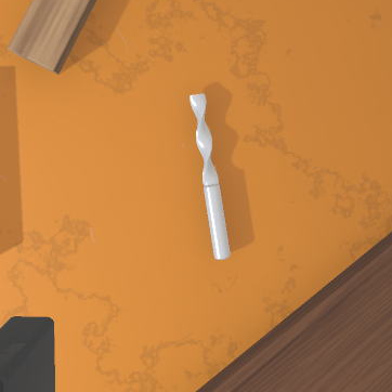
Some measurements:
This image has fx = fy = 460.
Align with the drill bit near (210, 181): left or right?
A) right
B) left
B) left
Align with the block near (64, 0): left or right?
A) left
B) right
A) left
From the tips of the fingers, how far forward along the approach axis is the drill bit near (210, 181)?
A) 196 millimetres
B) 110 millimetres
A) 196 millimetres
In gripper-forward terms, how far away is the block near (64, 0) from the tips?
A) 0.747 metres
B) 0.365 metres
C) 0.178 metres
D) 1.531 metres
C) 0.178 metres
